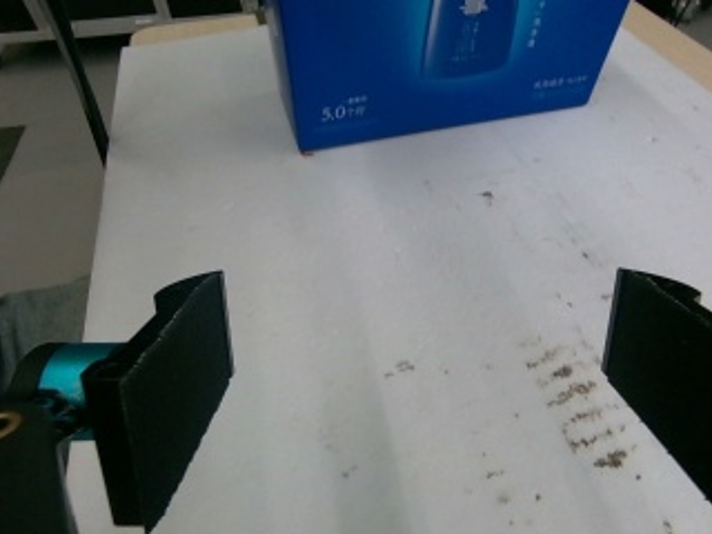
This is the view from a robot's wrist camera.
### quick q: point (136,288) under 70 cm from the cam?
Yes

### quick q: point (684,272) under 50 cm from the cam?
Yes

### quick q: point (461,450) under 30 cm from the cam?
Yes

